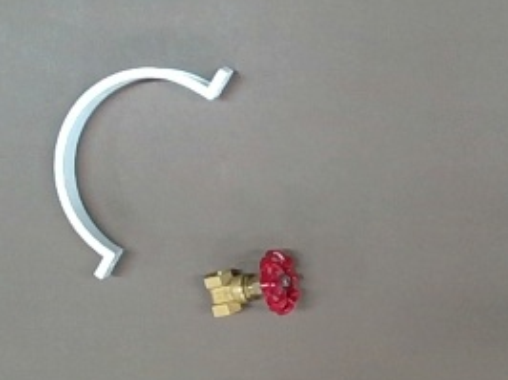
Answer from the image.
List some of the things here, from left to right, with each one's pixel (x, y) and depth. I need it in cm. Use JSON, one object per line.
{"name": "white curved plastic part", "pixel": [67, 142], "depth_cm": 59.7}
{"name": "brass valve", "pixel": [277, 281], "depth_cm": 57.9}

